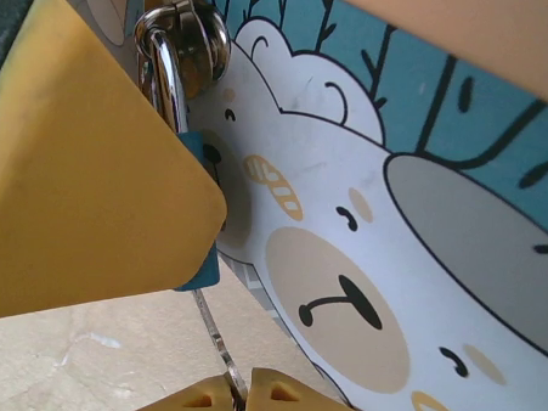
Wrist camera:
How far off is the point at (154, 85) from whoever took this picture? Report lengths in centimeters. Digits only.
8.1

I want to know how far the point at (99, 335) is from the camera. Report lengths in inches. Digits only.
7.0

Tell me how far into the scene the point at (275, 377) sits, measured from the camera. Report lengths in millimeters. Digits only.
88

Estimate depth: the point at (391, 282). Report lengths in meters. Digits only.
0.062

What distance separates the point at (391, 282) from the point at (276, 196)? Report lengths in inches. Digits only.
0.9

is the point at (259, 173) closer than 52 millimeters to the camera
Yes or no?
no

